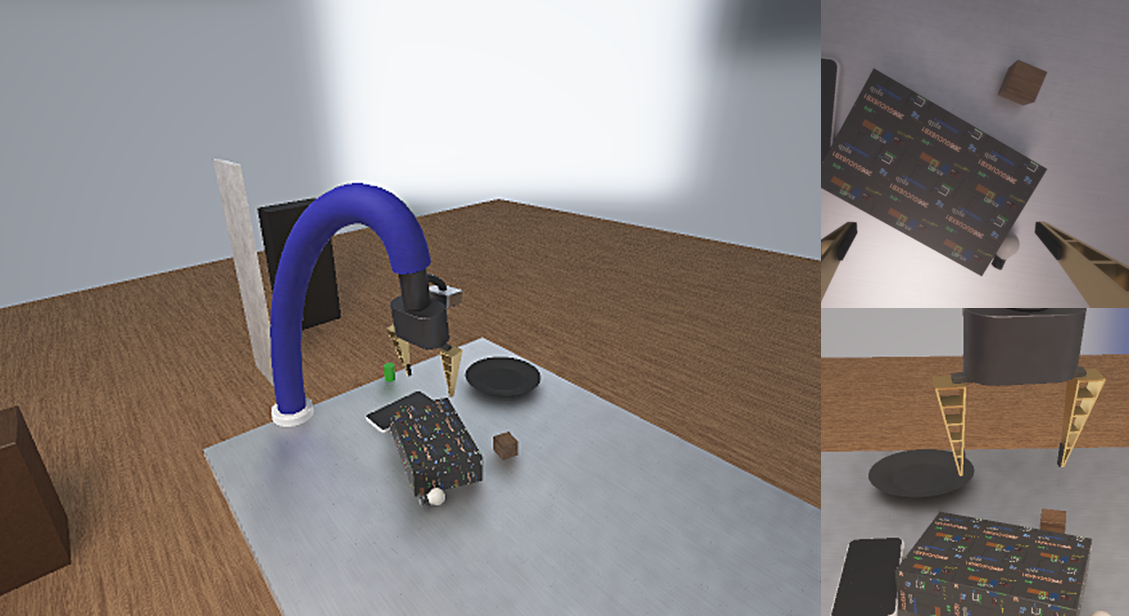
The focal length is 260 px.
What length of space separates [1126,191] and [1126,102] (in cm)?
10.5

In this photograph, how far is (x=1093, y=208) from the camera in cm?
33.6

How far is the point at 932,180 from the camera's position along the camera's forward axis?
0.805 feet

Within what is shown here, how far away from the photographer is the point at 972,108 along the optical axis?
0.302 meters

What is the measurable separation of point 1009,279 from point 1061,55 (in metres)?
0.272

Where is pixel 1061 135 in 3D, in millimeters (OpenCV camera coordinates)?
(98, -22, 322)

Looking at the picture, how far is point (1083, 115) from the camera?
1.066ft

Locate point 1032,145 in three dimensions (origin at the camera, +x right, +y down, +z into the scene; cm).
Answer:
(6.5, -1.0, 31.8)

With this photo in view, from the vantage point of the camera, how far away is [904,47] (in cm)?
28.3

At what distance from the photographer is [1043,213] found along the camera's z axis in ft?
1.071

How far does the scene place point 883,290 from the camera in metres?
0.300

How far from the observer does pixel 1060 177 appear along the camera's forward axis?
1.071 ft

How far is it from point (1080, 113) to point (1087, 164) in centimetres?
6.1

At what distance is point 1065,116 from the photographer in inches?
12.66

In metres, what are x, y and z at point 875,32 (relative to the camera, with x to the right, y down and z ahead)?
(-0.112, -0.137, 0.276)
